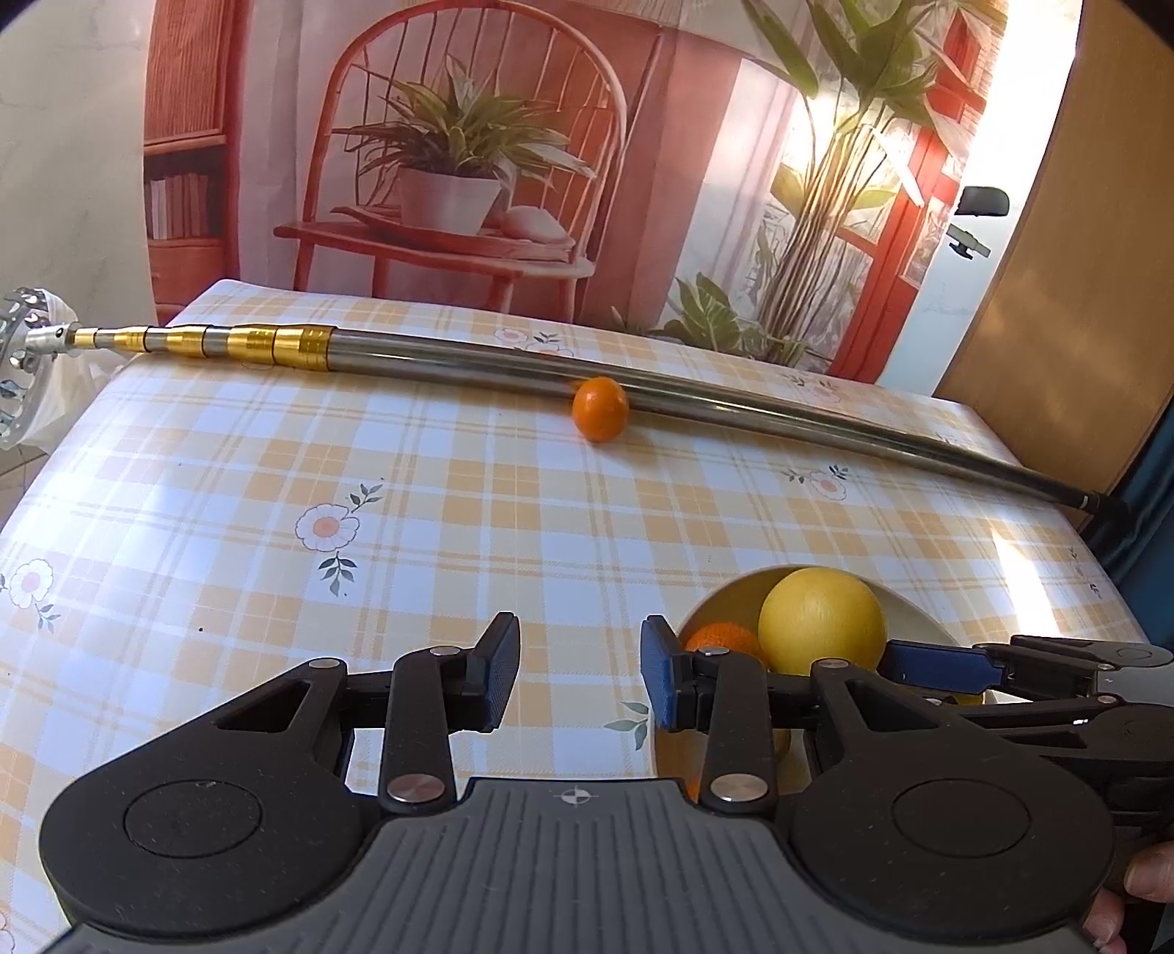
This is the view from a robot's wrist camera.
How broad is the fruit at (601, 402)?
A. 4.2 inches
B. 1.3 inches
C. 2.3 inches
B.
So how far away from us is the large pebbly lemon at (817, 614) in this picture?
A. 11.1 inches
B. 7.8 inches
B.
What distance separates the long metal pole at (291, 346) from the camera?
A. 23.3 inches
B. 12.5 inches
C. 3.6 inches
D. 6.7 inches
B.
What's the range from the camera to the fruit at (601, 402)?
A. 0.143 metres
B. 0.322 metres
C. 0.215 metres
B.
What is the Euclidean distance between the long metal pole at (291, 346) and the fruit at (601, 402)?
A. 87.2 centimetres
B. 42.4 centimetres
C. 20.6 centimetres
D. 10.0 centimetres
C.
